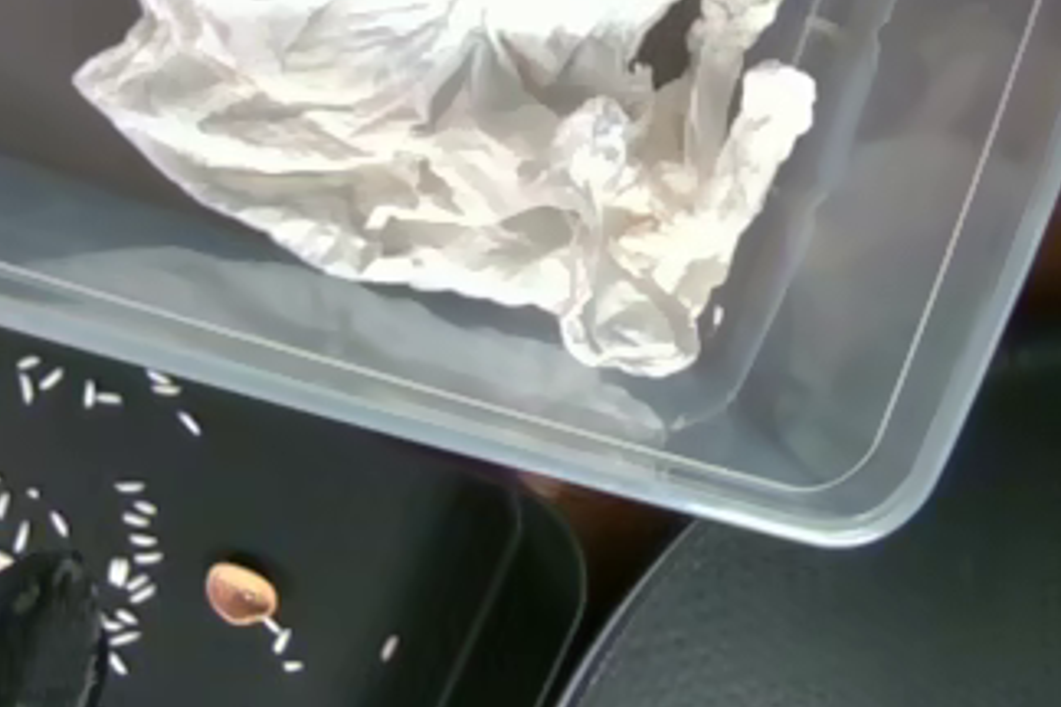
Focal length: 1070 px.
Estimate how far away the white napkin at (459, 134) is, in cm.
24.7
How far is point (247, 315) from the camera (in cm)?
23.5
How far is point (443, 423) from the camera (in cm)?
17.9
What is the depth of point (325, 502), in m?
0.274
